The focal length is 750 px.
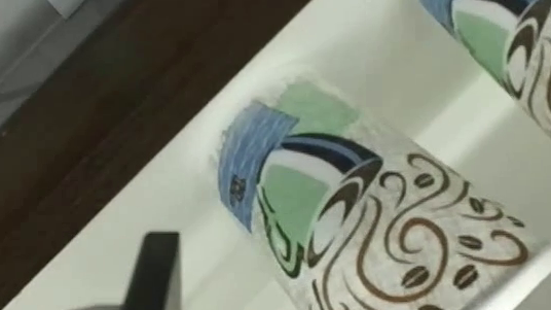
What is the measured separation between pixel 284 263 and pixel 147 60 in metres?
0.088

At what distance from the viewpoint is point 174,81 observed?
0.878ft

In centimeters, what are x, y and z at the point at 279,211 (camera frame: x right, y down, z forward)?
(0.1, 1.9, 25.4)

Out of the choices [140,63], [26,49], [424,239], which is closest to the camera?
[424,239]

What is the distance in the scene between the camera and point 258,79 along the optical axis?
0.272m

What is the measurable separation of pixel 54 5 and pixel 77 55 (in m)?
0.464

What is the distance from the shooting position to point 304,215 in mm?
247

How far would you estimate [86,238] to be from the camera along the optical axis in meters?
0.270

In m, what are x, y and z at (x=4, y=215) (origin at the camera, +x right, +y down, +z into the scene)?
(-0.100, 0.022, 0.273)

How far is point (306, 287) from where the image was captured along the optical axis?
0.818 ft

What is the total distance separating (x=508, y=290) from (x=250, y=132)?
0.100 metres

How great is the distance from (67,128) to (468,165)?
0.343 metres

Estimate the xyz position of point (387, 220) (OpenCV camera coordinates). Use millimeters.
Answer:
(34, 21, 236)

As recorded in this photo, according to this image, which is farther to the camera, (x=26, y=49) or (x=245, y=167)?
(x=26, y=49)

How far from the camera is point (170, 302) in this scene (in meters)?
0.131

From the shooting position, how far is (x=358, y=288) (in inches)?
9.20

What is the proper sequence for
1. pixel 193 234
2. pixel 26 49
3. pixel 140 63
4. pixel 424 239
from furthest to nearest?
pixel 26 49
pixel 193 234
pixel 140 63
pixel 424 239

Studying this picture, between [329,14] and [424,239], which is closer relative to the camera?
[424,239]

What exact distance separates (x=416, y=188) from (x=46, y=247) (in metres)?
0.131

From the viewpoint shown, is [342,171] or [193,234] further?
[193,234]

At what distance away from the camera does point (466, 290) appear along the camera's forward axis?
22.0 cm

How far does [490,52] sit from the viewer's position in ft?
0.861

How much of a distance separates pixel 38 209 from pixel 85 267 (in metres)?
0.031
